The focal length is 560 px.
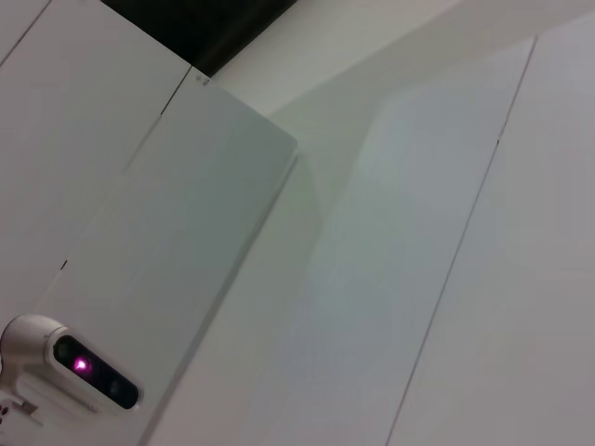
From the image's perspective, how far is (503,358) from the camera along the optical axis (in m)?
0.577

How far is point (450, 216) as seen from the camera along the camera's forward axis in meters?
0.763

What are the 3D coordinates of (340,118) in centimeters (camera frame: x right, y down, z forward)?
(8.2, -24.1, 126.7)

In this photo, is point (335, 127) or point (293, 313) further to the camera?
point (335, 127)

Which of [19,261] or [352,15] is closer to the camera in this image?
[19,261]

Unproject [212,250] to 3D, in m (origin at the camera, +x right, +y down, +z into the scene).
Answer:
(-0.217, 0.059, 1.329)

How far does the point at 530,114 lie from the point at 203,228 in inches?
31.79

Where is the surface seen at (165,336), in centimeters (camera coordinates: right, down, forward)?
(-30.9, 24.7, 125.5)

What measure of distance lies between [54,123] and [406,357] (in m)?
0.919

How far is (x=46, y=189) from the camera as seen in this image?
1186mm

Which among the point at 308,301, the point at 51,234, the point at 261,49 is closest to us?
the point at 308,301

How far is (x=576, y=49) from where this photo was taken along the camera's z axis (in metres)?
0.731

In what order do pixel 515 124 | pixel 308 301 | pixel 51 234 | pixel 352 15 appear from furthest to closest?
pixel 352 15, pixel 51 234, pixel 308 301, pixel 515 124

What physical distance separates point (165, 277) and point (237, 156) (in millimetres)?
346

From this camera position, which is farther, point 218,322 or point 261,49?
point 261,49

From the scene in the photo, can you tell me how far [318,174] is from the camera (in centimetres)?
121.0

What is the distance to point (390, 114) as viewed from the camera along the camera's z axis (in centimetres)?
107.3

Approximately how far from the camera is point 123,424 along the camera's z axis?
1.197 m

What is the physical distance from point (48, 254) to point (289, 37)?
121.4 centimetres

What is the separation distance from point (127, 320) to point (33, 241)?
0.253 meters

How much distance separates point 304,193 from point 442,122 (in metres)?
0.392

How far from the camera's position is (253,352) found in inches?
40.44

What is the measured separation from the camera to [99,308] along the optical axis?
1.203m
